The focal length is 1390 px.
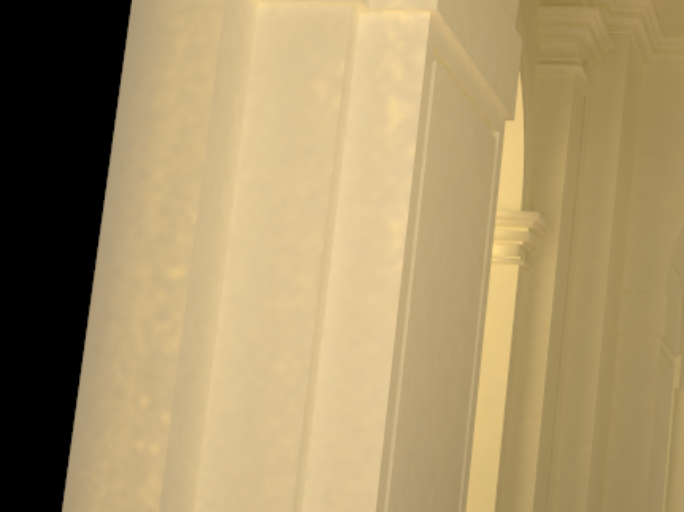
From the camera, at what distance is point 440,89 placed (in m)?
5.84

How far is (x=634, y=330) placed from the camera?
13.6 meters

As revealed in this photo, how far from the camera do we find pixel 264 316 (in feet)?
18.1

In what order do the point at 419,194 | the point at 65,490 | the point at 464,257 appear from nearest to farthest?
the point at 65,490 < the point at 419,194 < the point at 464,257

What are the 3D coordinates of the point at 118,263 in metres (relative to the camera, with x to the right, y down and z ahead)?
(-0.85, 0.04, 5.41)

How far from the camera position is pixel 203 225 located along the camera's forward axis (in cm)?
541

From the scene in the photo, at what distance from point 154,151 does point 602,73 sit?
8.48 meters

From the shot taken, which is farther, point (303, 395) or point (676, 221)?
point (676, 221)

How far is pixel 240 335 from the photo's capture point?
5.52 metres

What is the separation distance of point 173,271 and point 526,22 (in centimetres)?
741

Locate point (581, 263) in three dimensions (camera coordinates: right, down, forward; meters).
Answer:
(2.24, 0.07, 12.89)

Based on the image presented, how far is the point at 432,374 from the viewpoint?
5930 mm

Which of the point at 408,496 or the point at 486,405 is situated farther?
the point at 486,405

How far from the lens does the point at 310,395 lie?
5.42 meters

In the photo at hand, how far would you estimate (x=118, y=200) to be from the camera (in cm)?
547

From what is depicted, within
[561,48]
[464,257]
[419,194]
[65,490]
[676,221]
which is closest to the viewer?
[65,490]

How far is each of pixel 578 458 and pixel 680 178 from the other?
316 cm

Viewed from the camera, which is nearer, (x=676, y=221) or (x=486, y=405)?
(x=486, y=405)

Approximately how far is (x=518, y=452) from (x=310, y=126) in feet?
22.6

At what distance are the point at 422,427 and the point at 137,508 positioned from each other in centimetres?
129

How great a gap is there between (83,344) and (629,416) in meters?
8.98

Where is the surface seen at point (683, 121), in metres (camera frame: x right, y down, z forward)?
(3.44, -1.36, 13.87)

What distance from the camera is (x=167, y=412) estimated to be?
5.22 metres
